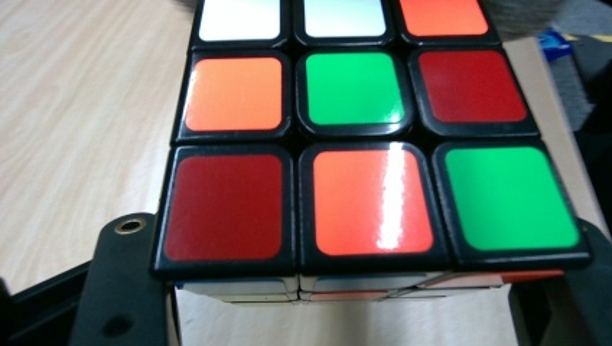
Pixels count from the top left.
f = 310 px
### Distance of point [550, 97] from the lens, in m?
0.206 m

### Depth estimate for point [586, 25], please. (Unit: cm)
145.9 cm

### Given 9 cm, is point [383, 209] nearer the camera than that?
yep

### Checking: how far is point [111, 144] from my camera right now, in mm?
203 mm

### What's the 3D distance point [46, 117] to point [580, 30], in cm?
199.4 cm

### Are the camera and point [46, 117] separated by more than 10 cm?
yep

